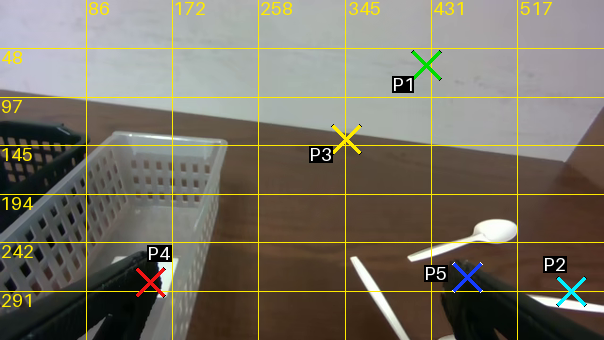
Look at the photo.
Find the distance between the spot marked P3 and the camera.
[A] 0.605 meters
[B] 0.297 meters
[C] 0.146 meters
A
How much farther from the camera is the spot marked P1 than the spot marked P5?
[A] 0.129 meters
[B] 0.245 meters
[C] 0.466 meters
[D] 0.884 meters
C
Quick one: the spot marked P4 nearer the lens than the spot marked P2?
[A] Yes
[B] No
A
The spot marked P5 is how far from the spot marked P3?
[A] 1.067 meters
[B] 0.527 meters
B
